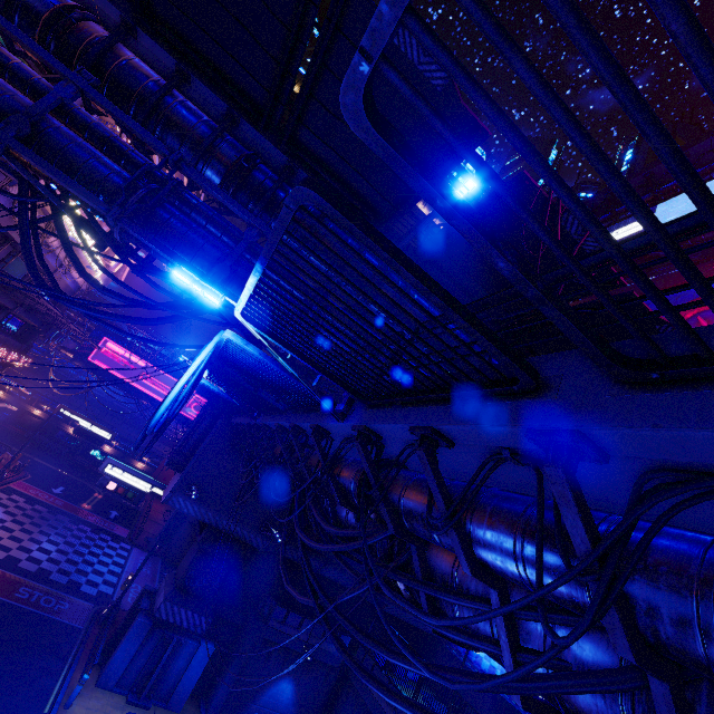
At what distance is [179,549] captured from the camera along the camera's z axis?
33.9 meters

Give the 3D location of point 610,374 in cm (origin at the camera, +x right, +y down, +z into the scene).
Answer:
(152, 10, 214)

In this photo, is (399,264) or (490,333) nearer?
(399,264)

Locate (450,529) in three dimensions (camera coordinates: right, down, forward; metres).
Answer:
(0.98, 1.81, 3.75)

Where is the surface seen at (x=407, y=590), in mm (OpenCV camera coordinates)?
(834, 3841, 5867)

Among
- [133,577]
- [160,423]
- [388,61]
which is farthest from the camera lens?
[133,577]

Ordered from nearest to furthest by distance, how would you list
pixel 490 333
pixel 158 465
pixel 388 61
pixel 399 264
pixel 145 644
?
pixel 388 61 < pixel 399 264 < pixel 490 333 < pixel 145 644 < pixel 158 465

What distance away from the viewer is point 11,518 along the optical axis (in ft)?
83.4

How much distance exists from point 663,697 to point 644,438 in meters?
2.06

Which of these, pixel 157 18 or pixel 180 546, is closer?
pixel 157 18

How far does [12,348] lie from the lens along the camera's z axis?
1030 inches

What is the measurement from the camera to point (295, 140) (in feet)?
33.3

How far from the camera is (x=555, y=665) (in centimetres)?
347

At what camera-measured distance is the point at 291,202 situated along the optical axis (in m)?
2.21

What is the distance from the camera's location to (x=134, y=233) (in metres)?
8.36

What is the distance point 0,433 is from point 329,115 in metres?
55.6

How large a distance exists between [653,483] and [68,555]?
3396 cm

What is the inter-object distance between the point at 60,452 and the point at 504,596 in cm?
6054

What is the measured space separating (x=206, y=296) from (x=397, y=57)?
6423mm

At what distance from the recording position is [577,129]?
4.04ft

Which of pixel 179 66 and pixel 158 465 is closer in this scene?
pixel 179 66

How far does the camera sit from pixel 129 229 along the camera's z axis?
830cm

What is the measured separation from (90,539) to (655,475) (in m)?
38.2
